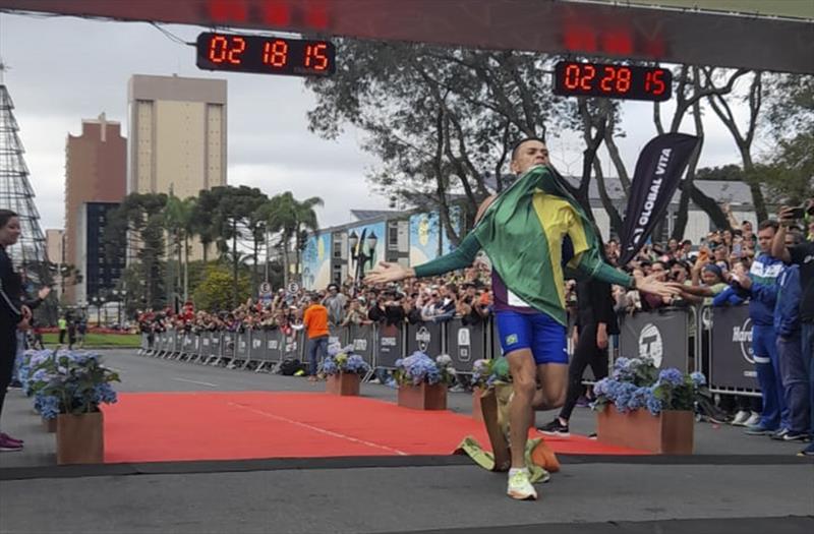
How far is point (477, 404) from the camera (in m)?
11.914
